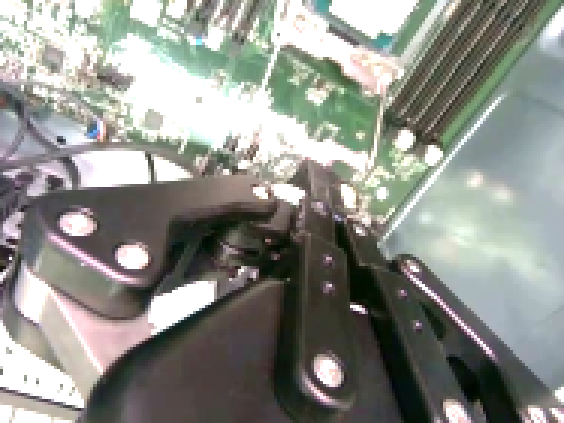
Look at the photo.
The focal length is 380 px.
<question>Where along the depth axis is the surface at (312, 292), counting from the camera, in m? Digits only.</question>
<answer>0.079</answer>
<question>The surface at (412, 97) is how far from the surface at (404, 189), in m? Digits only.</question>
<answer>0.062</answer>
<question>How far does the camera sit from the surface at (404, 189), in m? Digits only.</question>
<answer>0.250</answer>
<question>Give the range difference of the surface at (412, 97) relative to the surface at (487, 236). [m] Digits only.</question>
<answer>0.036</answer>
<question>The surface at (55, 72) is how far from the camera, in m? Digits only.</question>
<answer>0.207</answer>
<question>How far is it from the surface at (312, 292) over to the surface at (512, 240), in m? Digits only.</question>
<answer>0.129</answer>
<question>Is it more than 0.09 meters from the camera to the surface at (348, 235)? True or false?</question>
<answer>true</answer>
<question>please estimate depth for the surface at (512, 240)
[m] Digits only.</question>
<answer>0.166</answer>
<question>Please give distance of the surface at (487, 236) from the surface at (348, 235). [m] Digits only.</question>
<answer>0.097</answer>
